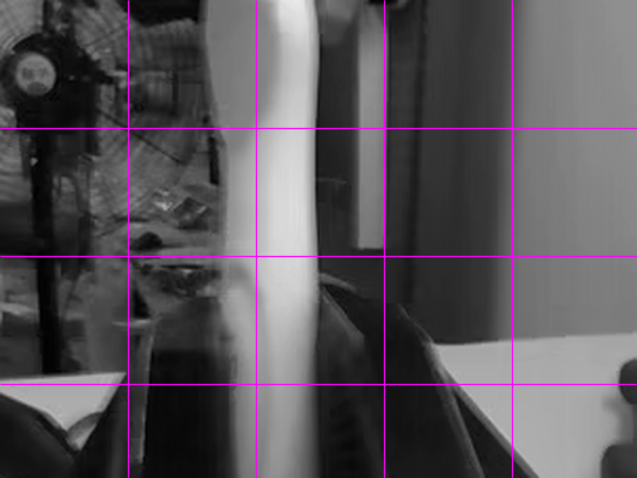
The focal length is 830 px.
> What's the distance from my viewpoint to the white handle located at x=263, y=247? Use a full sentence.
The distance from the camera to the white handle located at x=263, y=247 is 0.083 m.
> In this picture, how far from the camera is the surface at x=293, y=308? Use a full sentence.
The image puts the surface at x=293, y=308 at a depth of 0.081 m.
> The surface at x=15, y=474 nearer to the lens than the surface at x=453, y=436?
no
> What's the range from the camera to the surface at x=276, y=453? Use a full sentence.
Measured from the camera, the surface at x=276, y=453 is 0.076 m away.
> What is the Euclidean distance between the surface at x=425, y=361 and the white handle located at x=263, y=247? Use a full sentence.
The white handle located at x=263, y=247 lies at a distance from the surface at x=425, y=361 of about 0.020 m.
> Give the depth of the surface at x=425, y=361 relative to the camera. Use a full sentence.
The camera's distance to the surface at x=425, y=361 comes out to 0.074 m.
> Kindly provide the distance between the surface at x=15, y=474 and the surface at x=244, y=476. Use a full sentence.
The surface at x=15, y=474 and the surface at x=244, y=476 are 0.237 m apart.
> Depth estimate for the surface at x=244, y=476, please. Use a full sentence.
The distance from the camera to the surface at x=244, y=476 is 0.075 m.
